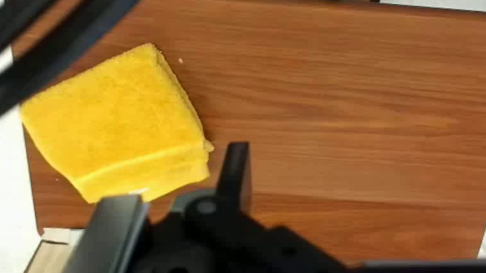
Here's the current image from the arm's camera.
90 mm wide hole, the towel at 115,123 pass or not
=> no
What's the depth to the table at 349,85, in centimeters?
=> The table at 349,85 lies at roughly 54.1 cm from the camera.
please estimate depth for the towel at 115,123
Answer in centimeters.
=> Looking through the camera, the towel at 115,123 is about 52.1 cm away.
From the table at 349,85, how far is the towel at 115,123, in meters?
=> The distance from the table at 349,85 to the towel at 115,123 is 0.265 m.
